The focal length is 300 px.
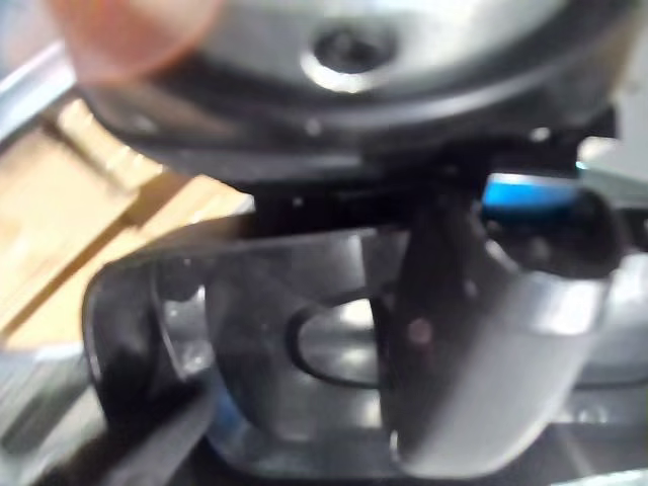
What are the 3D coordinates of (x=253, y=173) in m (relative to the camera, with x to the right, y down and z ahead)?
(-0.017, -0.017, 0.060)

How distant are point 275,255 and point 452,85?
70mm

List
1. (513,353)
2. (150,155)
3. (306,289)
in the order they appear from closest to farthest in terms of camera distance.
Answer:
(513,353), (150,155), (306,289)

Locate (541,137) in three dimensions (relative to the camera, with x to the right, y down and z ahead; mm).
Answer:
(31, -19, 47)

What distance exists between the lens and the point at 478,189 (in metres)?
0.04

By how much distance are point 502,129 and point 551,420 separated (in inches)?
6.01

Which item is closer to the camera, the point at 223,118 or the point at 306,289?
the point at 223,118

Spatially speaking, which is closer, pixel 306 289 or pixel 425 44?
pixel 425 44

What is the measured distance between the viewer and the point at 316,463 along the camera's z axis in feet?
0.42

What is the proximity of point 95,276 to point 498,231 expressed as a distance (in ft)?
0.40

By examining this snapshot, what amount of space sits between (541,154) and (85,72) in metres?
0.09

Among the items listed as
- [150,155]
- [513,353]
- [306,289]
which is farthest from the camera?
[306,289]

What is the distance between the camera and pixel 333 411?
0.413ft

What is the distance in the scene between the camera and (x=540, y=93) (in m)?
0.04

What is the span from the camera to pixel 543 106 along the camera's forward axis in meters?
0.04

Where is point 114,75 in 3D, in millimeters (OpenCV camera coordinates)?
(-49, -40, 66)

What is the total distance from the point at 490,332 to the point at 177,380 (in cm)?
11.0

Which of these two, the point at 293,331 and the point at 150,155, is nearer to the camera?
the point at 150,155

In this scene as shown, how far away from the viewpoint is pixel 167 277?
103mm

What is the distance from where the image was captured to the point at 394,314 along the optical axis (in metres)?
0.06

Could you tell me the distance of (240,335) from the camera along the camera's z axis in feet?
0.38

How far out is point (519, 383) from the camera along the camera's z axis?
4.2cm

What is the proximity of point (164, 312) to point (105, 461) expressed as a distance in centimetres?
4.9
